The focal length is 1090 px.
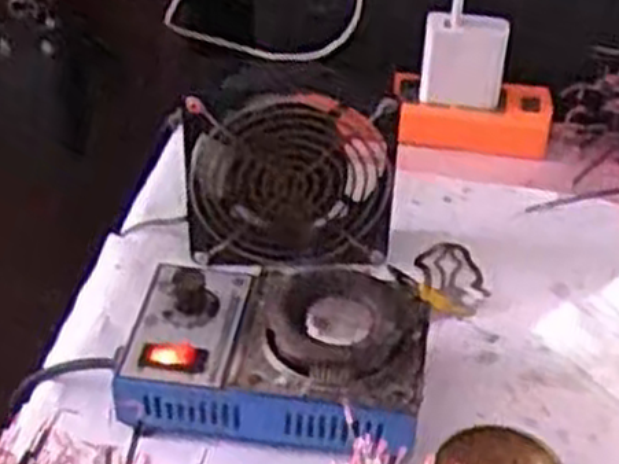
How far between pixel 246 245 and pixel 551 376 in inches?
7.54

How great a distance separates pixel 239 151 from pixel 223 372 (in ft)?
0.477

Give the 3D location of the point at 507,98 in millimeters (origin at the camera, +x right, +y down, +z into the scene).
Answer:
(137, -93, 755)

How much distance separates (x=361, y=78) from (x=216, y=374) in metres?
0.303

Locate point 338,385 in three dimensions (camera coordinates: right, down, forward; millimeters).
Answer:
(14, 75, 532)

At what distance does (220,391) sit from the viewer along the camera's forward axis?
0.520 m

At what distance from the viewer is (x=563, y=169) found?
73.4cm

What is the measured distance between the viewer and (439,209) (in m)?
0.701

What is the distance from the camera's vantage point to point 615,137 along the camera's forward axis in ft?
2.453

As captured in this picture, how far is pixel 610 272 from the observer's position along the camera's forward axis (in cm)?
66.4

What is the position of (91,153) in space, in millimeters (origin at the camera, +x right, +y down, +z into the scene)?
(-164, -59, 827)

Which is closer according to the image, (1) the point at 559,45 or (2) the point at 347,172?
(2) the point at 347,172

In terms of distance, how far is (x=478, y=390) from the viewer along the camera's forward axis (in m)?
0.578

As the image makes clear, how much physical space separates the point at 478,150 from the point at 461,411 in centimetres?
23.7

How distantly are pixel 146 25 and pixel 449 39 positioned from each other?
0.224 m

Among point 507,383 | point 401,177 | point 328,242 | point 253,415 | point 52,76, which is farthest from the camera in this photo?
point 52,76

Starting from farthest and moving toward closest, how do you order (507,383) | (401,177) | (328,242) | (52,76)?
(52,76) > (401,177) > (328,242) > (507,383)

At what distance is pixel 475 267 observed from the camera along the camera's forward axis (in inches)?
26.01

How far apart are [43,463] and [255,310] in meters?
0.137

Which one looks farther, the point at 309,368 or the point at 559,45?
the point at 559,45

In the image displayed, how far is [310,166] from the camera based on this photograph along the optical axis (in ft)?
2.078

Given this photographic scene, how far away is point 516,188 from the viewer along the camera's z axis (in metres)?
0.725

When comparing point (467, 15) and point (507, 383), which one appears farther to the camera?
point (467, 15)
